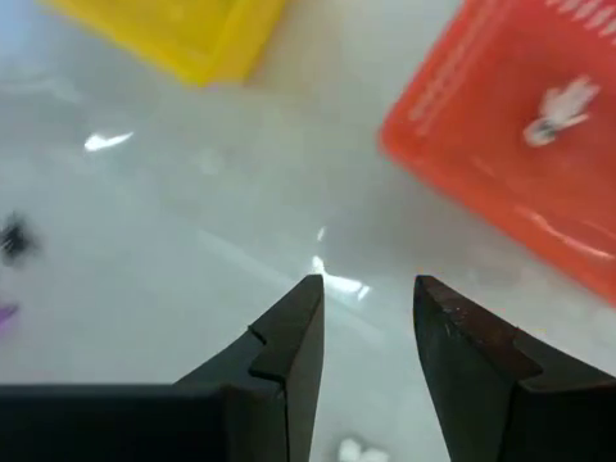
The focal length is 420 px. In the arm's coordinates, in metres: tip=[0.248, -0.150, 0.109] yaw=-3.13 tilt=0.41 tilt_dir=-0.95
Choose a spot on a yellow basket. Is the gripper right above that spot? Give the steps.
Yellow basket: pixel (200, 37)
Where the gripper would land: (409, 259)
Gap right in the picture ≈ -0.112 m
Gap up in the picture ≈ 0.119 m
Picture right, in the arm's axes = (cos(yaw), sin(yaw)) = (cos(-3.13), sin(-3.13)) = (-1.000, -0.012)
Picture up, in the arm's axes = (-sin(yaw), cos(yaw)) = (0.012, -1.000)
Move = gap right × picture right + gap up × picture up = -0.112 × (-1.000, -0.012) + 0.119 × (0.012, -1.000) = (0.113, -0.118) m
Goal = tip + move = (0.248, -0.150) + (0.113, -0.118) = (0.361, -0.268) m
Distance to move = √(0.113² + (-0.118)²) = 0.163 m
Lined up (within 0.02 m)? 0.163 ≥ 0.02, so no
